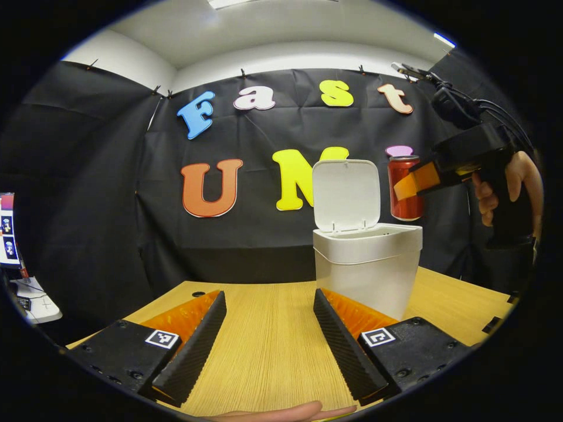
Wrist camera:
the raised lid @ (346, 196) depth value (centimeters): 44
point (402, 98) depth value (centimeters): 69
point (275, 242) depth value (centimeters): 75
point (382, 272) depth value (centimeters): 26
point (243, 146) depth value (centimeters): 80
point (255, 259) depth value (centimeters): 74
